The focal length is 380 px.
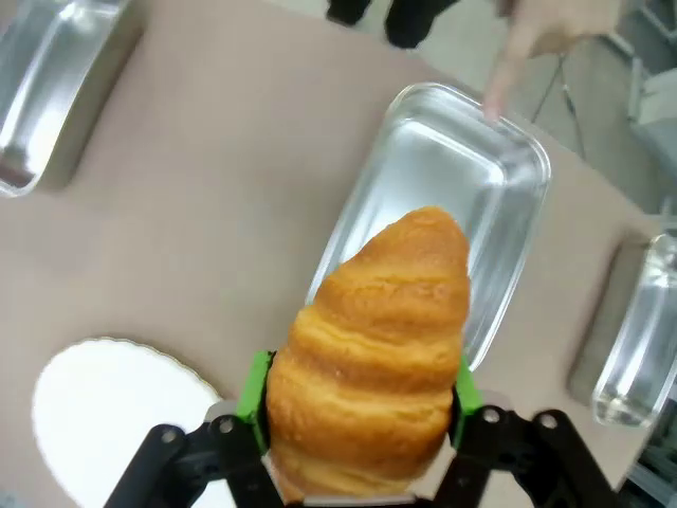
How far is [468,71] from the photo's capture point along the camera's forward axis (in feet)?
3.891

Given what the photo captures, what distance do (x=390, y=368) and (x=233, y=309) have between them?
203 millimetres

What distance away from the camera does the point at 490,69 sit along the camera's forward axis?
46.95 inches

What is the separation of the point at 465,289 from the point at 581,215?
0.904 feet

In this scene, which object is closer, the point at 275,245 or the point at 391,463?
the point at 391,463

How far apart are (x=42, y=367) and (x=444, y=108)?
410mm

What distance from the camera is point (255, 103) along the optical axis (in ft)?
0.896

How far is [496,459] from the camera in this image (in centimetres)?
9.0

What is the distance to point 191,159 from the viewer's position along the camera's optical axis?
0.272 meters

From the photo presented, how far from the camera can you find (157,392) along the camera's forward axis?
0.902 feet

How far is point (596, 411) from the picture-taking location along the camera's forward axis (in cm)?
27.0

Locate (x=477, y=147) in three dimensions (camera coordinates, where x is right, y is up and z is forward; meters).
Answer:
(0.111, 0.091, 0.283)

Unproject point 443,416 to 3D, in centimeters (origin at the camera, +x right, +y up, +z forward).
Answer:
(3.3, -4.8, 10.9)

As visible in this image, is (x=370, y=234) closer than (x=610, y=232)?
Yes

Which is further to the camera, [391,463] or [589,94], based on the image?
[589,94]

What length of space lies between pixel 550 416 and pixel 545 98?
4.934 feet

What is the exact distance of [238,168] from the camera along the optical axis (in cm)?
27.7

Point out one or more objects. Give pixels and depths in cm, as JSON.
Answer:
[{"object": "container", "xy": [509, 158], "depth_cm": 27.0}, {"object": "bread", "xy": [371, 349], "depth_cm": 10.9}]
